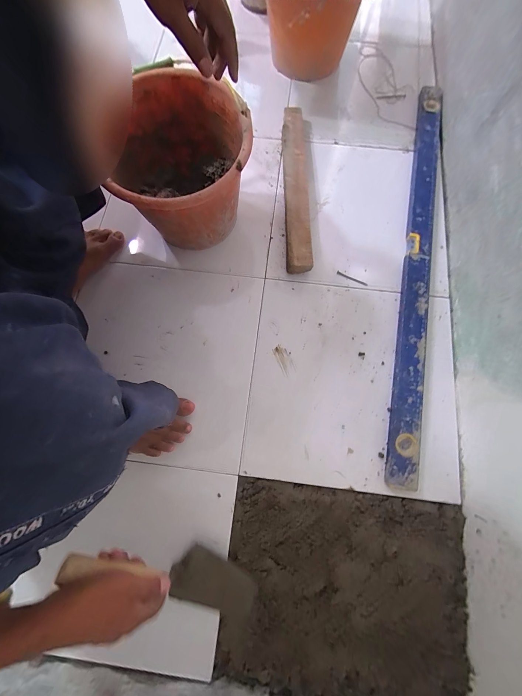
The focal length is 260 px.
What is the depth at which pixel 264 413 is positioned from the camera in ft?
1.670

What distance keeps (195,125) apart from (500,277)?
2.083 feet

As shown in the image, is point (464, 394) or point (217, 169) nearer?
point (464, 394)

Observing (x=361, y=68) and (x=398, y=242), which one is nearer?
(x=398, y=242)

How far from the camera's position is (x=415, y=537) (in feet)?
1.462

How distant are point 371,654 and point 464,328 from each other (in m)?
0.575

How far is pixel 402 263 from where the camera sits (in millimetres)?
565

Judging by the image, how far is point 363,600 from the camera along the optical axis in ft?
1.386

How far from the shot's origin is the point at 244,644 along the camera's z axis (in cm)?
40.8

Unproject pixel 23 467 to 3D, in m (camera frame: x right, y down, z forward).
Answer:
(-0.095, 0.047, 0.103)

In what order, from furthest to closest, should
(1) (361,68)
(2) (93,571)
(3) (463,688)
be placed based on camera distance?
(1) (361,68)
(3) (463,688)
(2) (93,571)

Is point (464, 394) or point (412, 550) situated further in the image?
point (464, 394)

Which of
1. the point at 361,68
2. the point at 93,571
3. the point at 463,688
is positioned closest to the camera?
the point at 93,571

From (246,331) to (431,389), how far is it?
0.380 metres

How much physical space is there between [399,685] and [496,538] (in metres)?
0.271

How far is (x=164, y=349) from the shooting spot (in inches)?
21.24

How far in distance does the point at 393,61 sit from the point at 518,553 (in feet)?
3.928

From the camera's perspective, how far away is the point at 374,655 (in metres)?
0.407

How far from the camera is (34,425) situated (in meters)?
0.109

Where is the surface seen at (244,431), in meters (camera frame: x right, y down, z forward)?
(-0.031, 0.160, 0.497)

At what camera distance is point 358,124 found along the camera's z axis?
68.1cm

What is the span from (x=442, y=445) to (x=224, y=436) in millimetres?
407

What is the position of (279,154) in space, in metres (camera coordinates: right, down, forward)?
(0.047, -0.483, 0.650)
